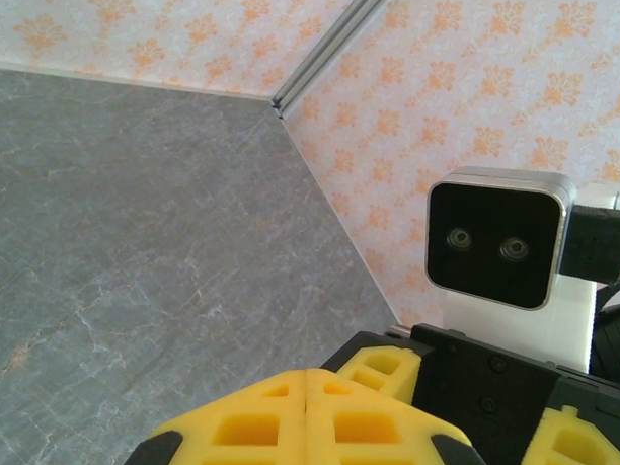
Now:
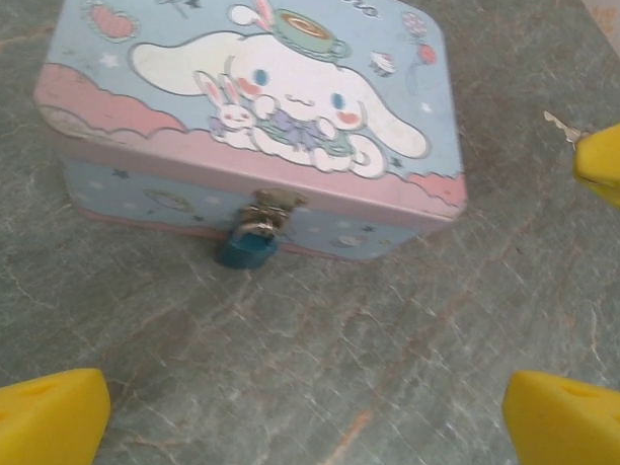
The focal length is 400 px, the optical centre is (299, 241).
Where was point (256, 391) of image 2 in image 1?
out of view
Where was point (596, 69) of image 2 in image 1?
[327, 244]
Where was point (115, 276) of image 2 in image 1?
out of view
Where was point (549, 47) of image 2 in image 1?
[295, 233]
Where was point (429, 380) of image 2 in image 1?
out of view
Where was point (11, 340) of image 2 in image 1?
out of view
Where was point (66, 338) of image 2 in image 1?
out of view
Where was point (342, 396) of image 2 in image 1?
out of view
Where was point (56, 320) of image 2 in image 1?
out of view
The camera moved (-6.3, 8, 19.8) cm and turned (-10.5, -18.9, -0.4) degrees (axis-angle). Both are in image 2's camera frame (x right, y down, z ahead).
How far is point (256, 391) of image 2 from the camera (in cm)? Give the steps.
Match in image 1: out of view, so can't triangulate
Depth by eye ≈ 19.1 cm
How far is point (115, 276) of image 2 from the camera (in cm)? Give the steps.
Match in image 1: out of view, so can't triangulate
Depth by eye ≈ 18.4 cm
